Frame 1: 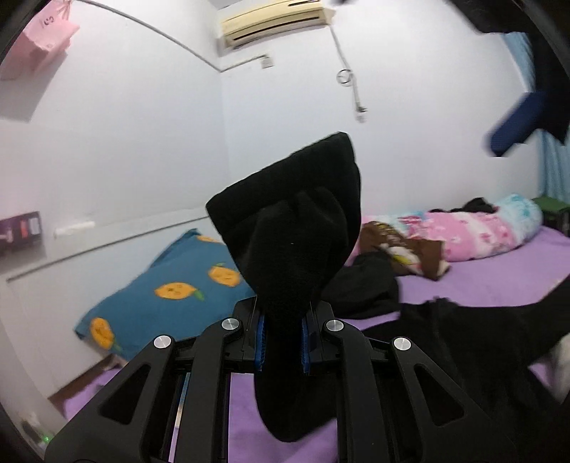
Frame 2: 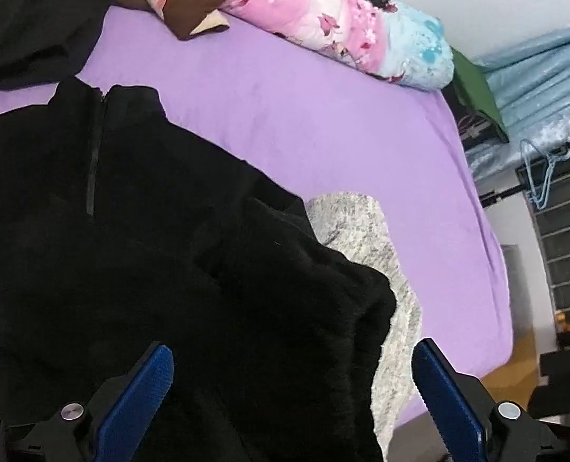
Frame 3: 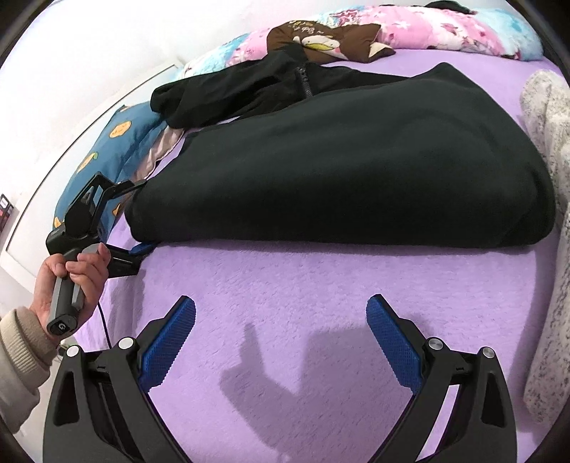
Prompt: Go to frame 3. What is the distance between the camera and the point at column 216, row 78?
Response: Approx. 47.4 centimeters

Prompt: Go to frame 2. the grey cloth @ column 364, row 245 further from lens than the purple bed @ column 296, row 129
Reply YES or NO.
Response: NO

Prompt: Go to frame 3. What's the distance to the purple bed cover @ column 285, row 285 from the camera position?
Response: Approx. 18.7 centimeters

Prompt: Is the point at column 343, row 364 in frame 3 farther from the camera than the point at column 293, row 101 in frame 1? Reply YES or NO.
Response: NO

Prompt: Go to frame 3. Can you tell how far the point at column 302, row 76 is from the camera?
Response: Approx. 32.8 centimeters

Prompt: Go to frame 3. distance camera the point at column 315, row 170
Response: Approx. 15.5 centimeters

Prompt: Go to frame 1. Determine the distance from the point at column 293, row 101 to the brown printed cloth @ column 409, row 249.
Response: Approx. 116.6 centimeters

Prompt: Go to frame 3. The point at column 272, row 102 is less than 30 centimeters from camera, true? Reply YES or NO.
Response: NO

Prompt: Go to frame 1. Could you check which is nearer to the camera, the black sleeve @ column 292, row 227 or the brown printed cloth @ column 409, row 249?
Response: The black sleeve

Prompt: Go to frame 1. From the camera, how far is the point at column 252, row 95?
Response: Approx. 135.5 centimeters

